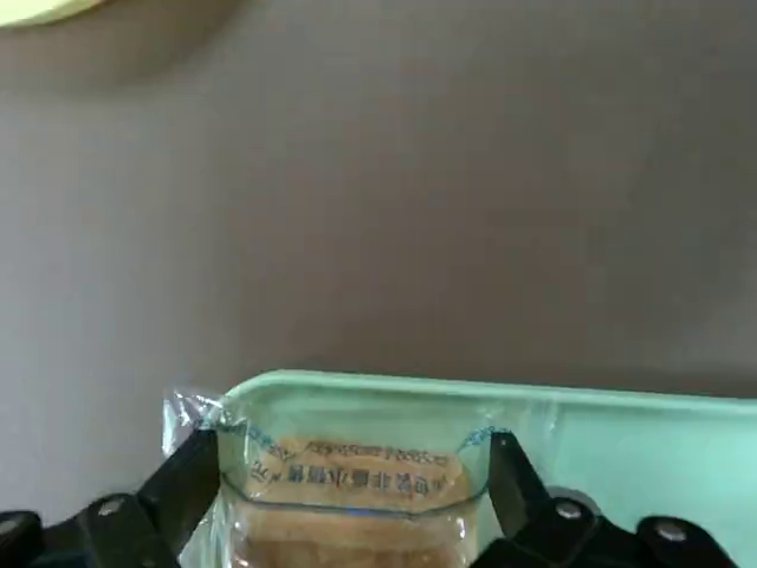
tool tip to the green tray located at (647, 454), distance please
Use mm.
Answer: 103
